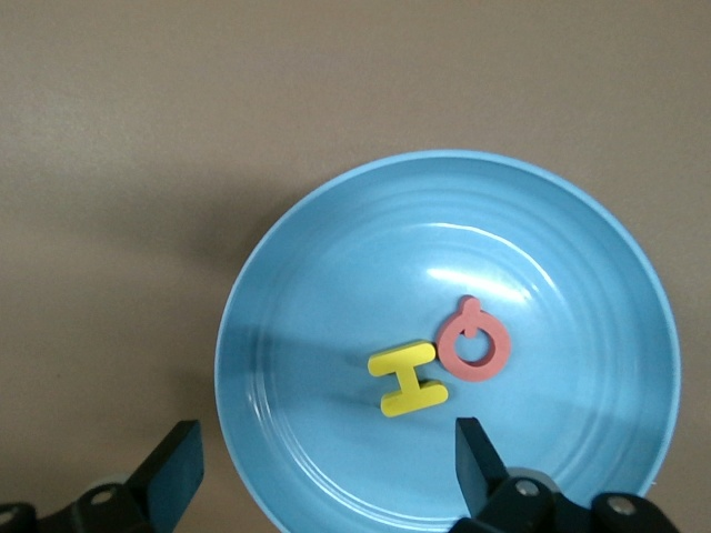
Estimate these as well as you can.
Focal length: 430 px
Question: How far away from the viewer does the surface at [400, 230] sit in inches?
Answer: That's 7.8 in.

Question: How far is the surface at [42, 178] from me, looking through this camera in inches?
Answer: 8.2 in or so.

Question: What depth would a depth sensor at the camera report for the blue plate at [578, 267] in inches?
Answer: Around 7.6 in.

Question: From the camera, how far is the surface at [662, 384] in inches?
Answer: Roughly 7.1 in.

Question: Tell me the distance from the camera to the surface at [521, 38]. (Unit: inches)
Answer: It's roughly 7.6 in from the lens.

